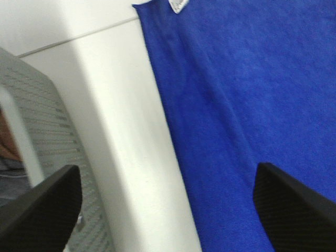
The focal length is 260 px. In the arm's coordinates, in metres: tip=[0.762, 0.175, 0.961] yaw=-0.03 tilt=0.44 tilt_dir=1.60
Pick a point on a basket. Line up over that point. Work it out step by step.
Basket: at (36, 136)
Spot straight below the gripper: (167, 151)
Error right in the image ≈ -0.115 m
Error up in the image ≈ 0.019 m
Image right, in the arm's axes = (cos(yaw), sin(yaw)) = (cos(-0.03), sin(-0.03)) = (1.000, -0.030)
Image up, in the arm's axes = (-sin(yaw), cos(yaw)) = (0.030, 1.000)
Move = error right × image right + error up × image up = -0.115 × (1.000, -0.030) + 0.019 × (0.030, 1.000) = (-0.114, 0.022) m
New position = tip + move = (0.762, 0.175) + (-0.114, 0.022) = (0.648, 0.197) m
Length of the move = √((-0.114)² + 0.022²) = 0.116 m
Lined up before the move (within 0.02 m)? 0.116 ≥ 0.02, so no
